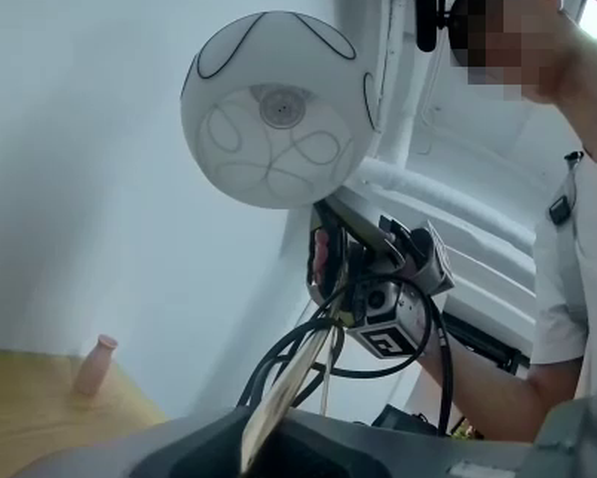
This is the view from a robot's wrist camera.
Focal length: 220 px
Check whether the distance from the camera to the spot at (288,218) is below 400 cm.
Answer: yes
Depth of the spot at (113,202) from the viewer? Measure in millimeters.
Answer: About 379 mm.
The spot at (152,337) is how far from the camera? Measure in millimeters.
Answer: Approximately 584 mm.
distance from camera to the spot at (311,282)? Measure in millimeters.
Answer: 232 mm from the camera.
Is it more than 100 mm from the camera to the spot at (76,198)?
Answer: yes
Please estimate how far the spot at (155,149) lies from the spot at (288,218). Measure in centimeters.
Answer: 116.7 cm
